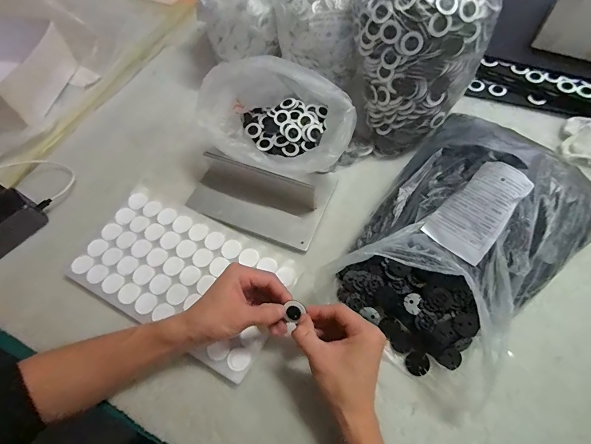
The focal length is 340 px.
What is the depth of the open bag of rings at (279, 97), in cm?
49.3
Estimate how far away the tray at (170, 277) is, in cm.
46.4
